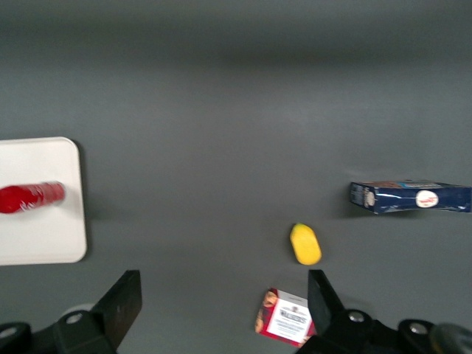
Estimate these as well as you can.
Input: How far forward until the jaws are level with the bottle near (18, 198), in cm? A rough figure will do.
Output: Roughly 29 centimetres ahead of the tips.
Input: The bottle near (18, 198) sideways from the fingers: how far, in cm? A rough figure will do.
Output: Approximately 34 centimetres left.
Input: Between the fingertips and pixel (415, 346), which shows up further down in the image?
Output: In the image, pixel (415, 346) appears further down.
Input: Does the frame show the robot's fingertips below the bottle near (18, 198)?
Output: Yes.
